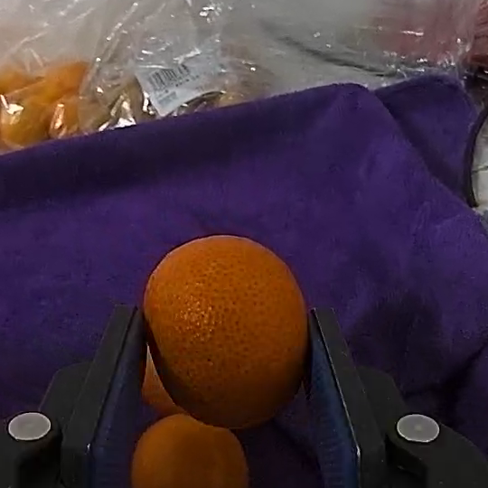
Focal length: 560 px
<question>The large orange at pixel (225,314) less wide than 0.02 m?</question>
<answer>no</answer>
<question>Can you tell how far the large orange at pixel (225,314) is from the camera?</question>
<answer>10.2 cm</answer>
